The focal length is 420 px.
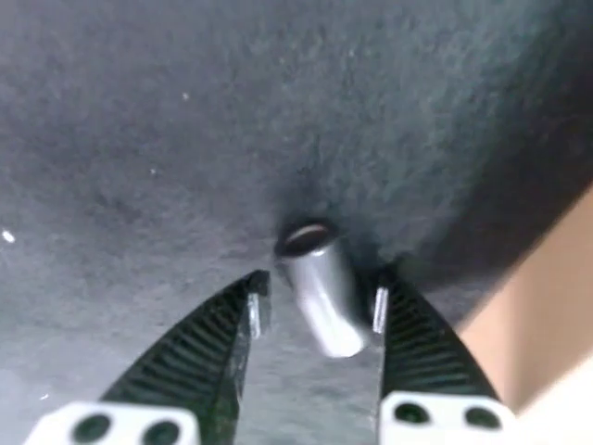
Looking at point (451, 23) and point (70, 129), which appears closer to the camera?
point (451, 23)

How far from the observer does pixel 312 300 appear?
0.380 ft

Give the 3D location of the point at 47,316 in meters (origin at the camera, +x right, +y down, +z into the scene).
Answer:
(-0.100, 0.036, 0.163)

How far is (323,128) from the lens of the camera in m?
0.103

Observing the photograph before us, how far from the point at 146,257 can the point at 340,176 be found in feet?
0.232

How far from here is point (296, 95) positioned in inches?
3.95

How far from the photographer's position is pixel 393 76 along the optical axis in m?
0.094

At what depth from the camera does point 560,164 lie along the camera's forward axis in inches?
3.83

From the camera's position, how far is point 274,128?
0.105 m

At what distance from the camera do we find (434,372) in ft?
0.288

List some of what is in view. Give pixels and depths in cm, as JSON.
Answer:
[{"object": "black cloth", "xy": [140, 139], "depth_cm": 11.4}, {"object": "cardboard box", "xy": [547, 316], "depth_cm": 9.4}]

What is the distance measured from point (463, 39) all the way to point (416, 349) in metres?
0.068

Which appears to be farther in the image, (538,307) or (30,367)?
(30,367)

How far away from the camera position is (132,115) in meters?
0.111

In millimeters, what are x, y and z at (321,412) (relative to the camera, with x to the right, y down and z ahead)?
(6, 73, 161)

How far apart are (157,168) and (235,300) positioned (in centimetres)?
4.3

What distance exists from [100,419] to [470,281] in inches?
3.74
